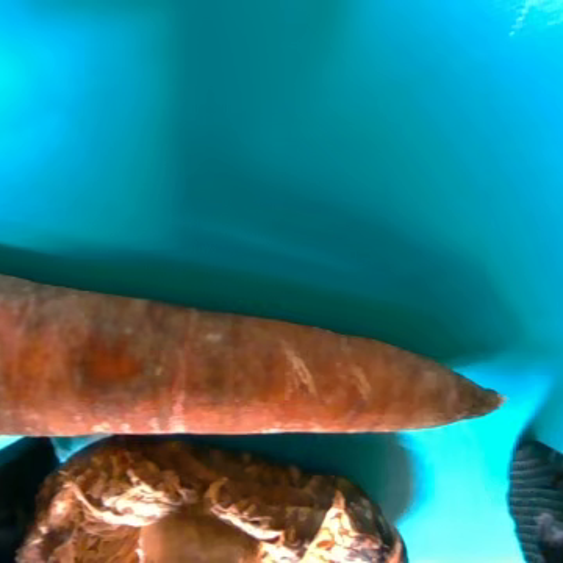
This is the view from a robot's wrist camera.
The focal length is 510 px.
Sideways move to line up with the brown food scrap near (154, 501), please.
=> left 18 millimetres
